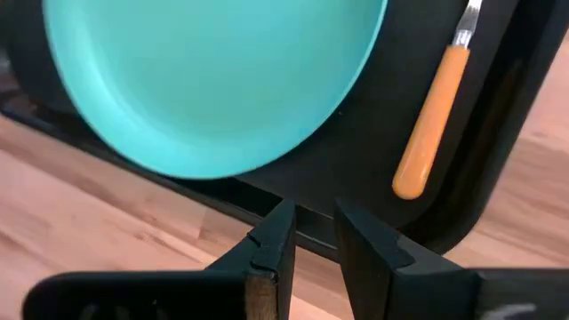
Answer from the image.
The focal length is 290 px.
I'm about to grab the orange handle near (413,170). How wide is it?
Roughly 1.7 cm.

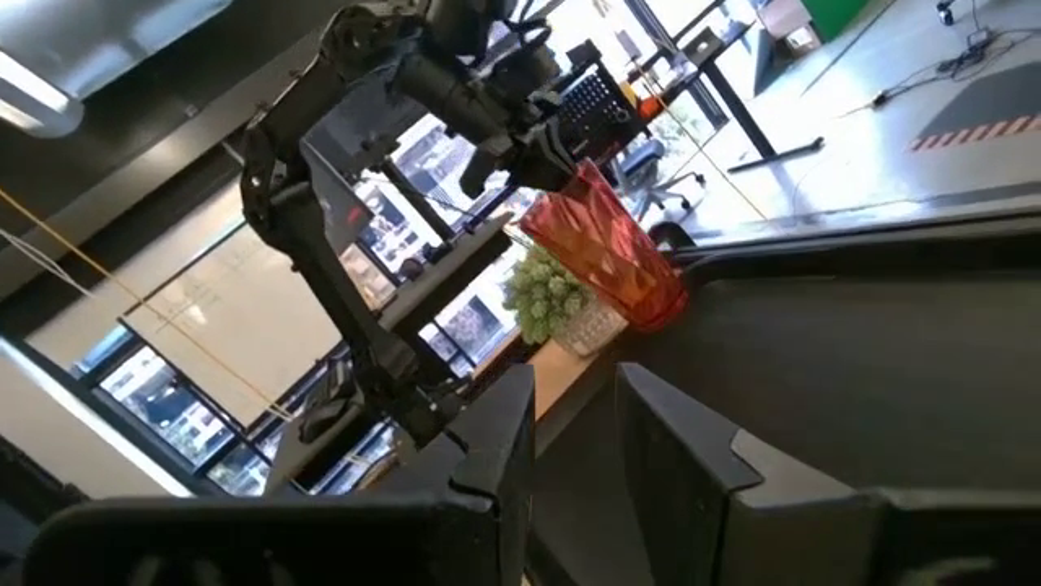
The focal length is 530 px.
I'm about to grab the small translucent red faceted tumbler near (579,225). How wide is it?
Roughly 7.4 cm.

